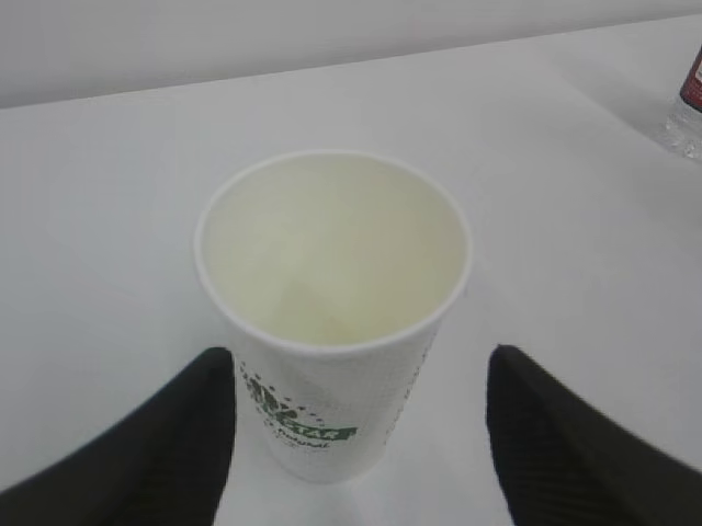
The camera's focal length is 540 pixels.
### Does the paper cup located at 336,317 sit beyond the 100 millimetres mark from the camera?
yes

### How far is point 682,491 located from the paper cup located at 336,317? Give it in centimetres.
about 20 centimetres

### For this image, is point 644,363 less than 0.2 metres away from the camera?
no

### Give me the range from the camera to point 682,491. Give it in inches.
about 3 inches

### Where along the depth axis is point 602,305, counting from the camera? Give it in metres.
about 0.30 metres

